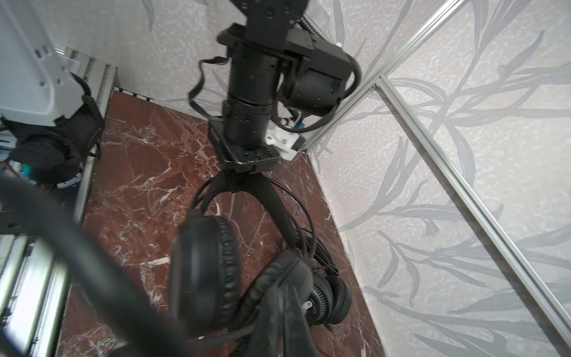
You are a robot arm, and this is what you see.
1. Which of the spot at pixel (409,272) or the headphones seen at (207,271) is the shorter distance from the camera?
It's the headphones seen at (207,271).
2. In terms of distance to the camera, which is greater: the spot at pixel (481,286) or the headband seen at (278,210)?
The spot at pixel (481,286), I'd say.
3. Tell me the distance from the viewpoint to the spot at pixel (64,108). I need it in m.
Approximately 0.236 m.
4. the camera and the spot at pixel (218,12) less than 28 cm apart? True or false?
false
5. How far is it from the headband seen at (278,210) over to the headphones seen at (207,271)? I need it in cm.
About 15.4 cm, straight-line.
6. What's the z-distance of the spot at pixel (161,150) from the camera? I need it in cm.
Depth: 48.1 cm.
